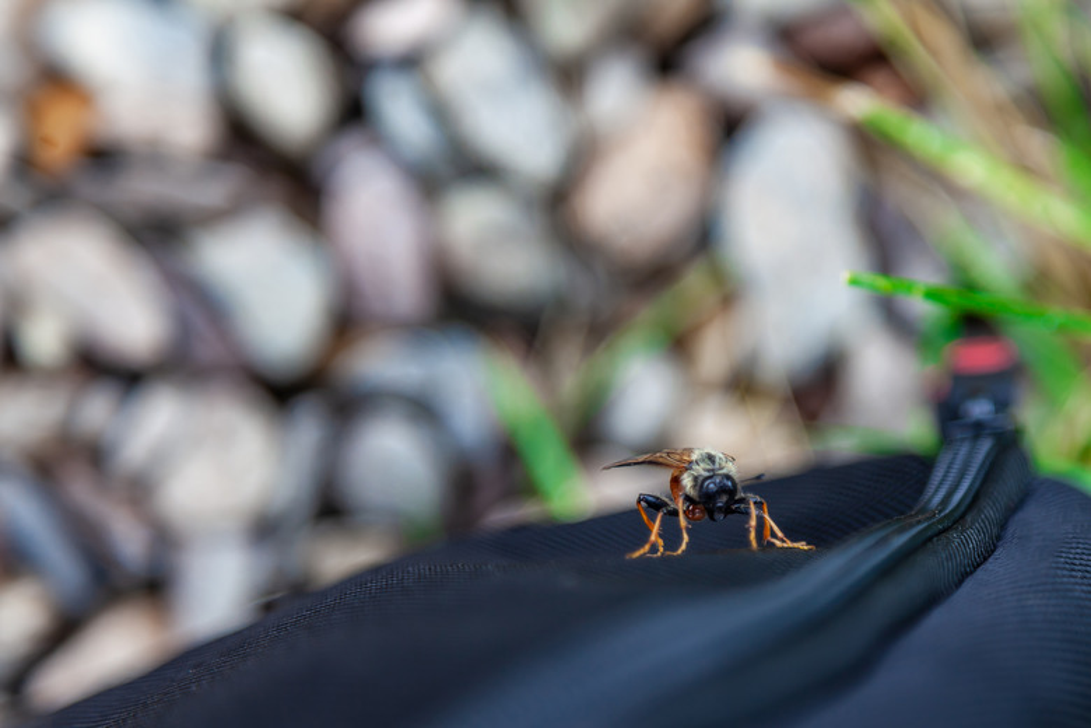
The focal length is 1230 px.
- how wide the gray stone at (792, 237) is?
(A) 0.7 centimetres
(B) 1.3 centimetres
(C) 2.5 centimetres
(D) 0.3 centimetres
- C
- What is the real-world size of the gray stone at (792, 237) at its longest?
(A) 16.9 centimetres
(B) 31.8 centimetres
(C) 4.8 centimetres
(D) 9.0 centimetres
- C
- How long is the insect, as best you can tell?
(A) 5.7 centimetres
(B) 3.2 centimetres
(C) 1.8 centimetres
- C
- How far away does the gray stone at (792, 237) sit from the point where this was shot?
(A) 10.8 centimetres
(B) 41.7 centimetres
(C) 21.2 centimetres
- C
